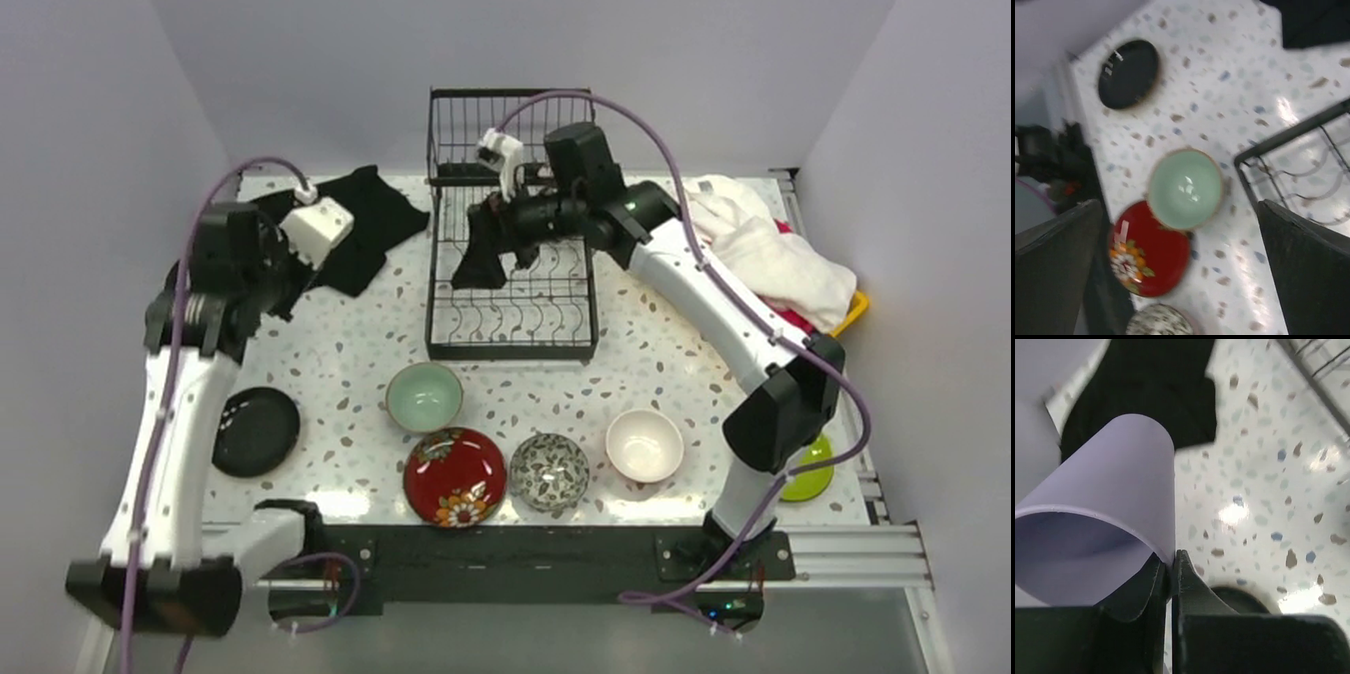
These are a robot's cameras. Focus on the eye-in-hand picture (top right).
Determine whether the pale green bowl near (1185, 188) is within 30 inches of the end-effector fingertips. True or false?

true

